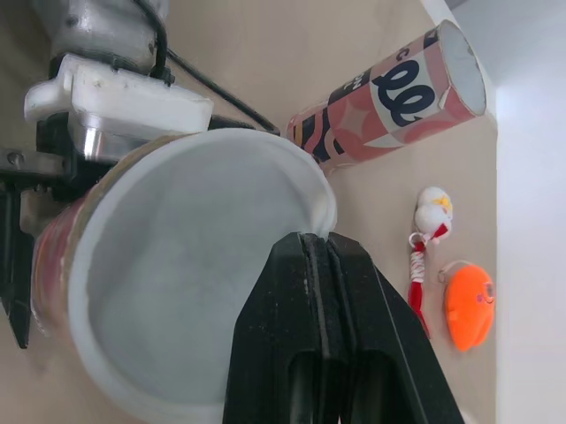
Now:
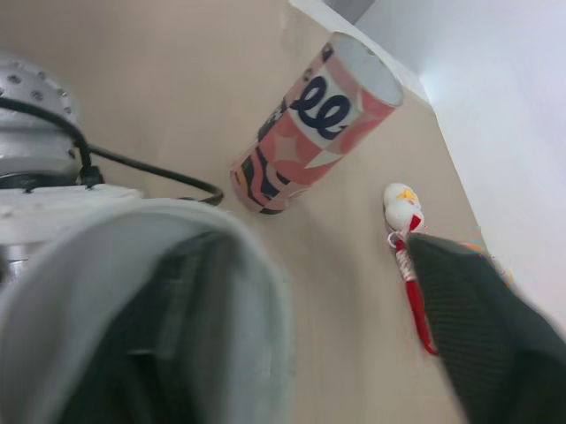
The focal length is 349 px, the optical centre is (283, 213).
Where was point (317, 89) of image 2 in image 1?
[405, 72]
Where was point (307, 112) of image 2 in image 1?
[387, 92]
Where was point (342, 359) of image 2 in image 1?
hidden
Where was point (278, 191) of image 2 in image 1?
[329, 157]
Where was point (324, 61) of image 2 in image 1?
[424, 46]
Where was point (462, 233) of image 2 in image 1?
[479, 256]
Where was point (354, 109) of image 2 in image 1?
[435, 104]
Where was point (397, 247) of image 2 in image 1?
[415, 248]
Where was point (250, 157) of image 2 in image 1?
[314, 116]
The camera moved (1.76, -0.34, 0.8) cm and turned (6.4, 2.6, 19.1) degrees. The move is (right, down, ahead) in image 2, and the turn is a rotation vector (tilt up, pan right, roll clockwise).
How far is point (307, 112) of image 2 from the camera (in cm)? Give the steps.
Same point in image 1: (387, 92)
Lens distortion: small
Without the rotation = (387, 92) rotated by (-6.4, -2.6, -19.1) degrees = (330, 111)
Disparity in x = 330 − 307 = 23 px
Pixels from centre = 330 − 283 = 47 px
Depth = (focal length × move right − pixels from centre × move ahead) ÷ disparity = (349 × 1.76 − 47 × 0.8) ÷ 23 = (614.24 − 37.6) ÷ 23 = 576.64 ÷ 23 = 25.1 cm
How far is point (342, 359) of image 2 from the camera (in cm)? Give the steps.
Same point in image 1: hidden, so can't triangulate
Estimated depth ≈ 28.7 cm
